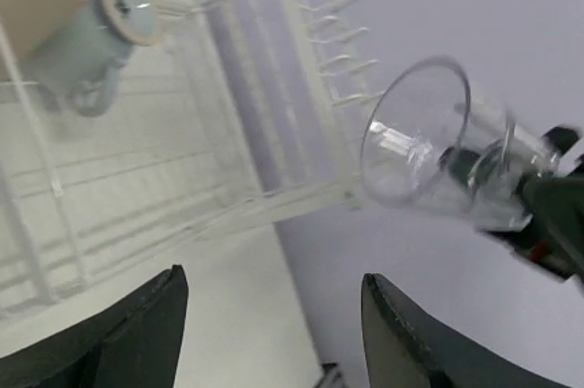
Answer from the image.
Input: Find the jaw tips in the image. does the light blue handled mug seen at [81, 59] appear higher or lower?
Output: higher
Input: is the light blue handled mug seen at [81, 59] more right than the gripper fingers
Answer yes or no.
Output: no
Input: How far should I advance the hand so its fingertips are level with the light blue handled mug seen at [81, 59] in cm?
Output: 29.8 centimeters
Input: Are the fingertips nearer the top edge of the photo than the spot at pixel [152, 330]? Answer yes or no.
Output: yes
